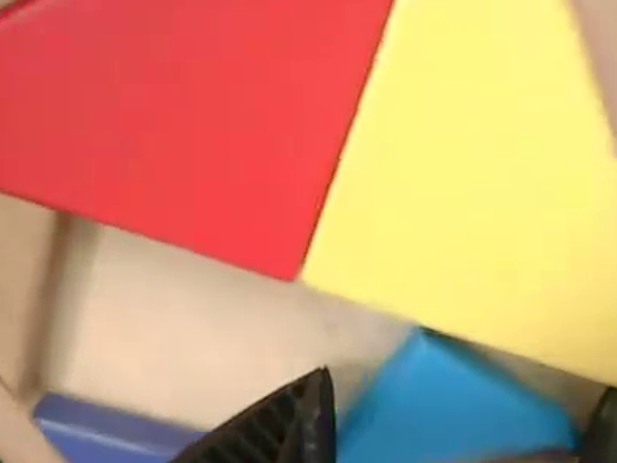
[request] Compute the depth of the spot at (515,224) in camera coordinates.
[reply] The distance between the lens and the spot at (515,224) is 120 mm.
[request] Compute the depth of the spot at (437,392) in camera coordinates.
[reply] The distance between the lens and the spot at (437,392) is 132 mm.
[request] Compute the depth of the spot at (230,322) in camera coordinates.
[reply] The distance between the lens and the spot at (230,322) is 139 mm.
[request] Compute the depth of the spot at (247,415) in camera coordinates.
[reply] The distance between the lens and the spot at (247,415) is 113 mm.
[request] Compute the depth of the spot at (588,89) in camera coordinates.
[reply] The distance between the lens and the spot at (588,89) is 111 mm.
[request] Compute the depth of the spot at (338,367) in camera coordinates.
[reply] The distance between the lens and the spot at (338,367) is 141 mm.
